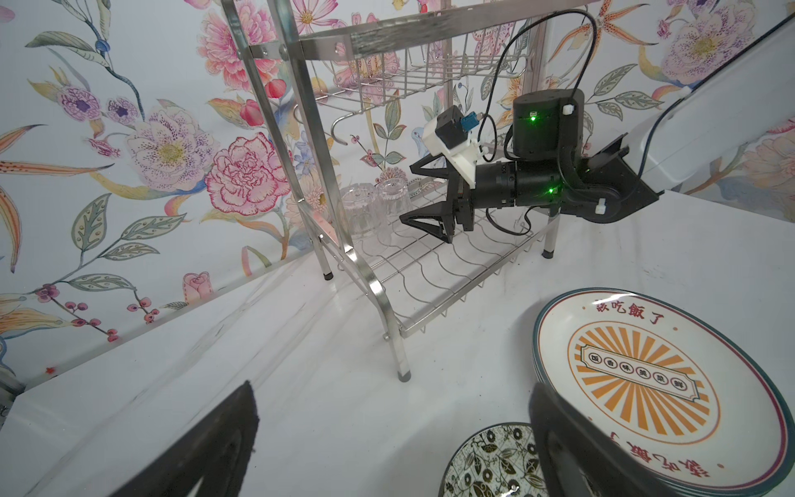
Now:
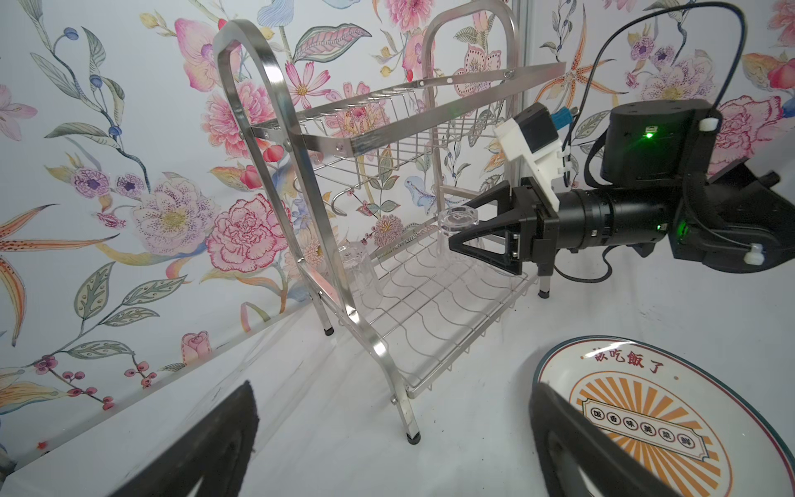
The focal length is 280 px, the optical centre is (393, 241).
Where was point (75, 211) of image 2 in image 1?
[65, 135]
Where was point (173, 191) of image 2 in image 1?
[169, 121]
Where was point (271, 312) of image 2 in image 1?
[272, 258]
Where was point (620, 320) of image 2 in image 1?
[623, 277]
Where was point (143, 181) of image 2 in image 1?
[136, 107]
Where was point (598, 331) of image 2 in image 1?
[601, 283]
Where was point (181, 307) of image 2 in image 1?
[181, 246]
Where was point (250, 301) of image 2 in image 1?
[251, 245]
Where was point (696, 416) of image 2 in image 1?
[691, 363]
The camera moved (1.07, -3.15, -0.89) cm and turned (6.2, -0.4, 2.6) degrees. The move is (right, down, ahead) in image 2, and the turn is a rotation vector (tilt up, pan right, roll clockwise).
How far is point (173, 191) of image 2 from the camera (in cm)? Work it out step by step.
Match in image 1: (169, 121)
Lens distortion: small, but non-square pixels can throw off triangulation
Estimated depth ≈ 44.6 cm
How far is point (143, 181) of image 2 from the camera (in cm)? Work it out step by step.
Match in image 1: (136, 107)
Lens distortion: small, but non-square pixels can throw off triangulation
Estimated depth ≈ 42.2 cm
